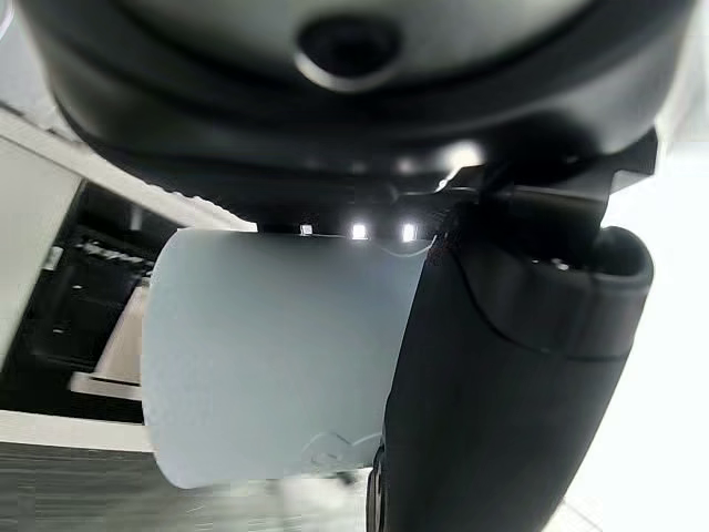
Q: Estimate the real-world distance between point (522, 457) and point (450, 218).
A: 52 mm.
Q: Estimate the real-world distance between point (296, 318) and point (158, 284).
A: 35 mm.
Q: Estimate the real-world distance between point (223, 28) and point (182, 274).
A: 65 mm.
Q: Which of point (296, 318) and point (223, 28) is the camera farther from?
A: Point (296, 318).
